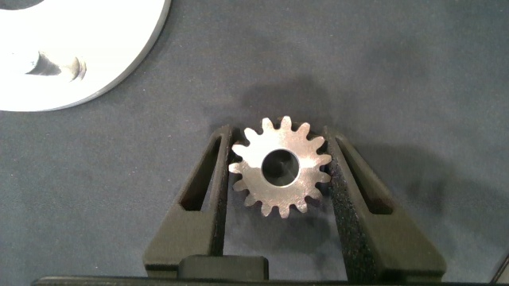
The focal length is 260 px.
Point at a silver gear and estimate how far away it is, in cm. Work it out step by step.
Pixel: (280, 139)
Opposite edges: (278, 208), (282, 120)
Span in pixels = √((282 - 278)² + (208 - 120)²) = 88 px
Physical span ≈ 3.9 cm
Distance = focal length · physical span / span in pixels = 260 · 3.9 / 88 = 11.5 cm
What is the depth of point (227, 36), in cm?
12.5
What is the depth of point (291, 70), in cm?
12.7
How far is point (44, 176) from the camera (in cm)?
12.8
